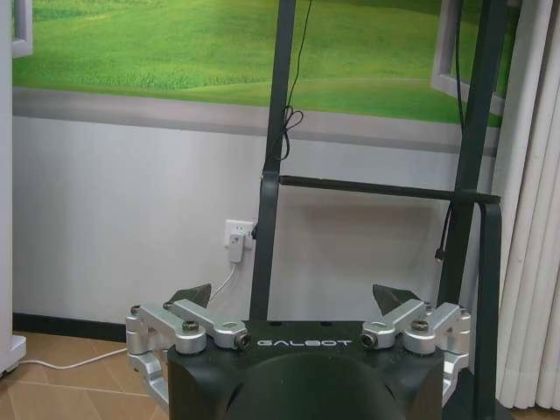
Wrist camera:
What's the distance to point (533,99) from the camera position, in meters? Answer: 0.849 meters.
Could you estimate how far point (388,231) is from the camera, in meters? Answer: 1.035 meters.
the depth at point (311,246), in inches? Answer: 41.3 inches.
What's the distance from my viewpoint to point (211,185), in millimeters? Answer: 1036 millimeters.
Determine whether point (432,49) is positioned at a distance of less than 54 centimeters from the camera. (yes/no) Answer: No.
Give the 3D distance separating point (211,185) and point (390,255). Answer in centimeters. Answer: 58.7 centimeters.
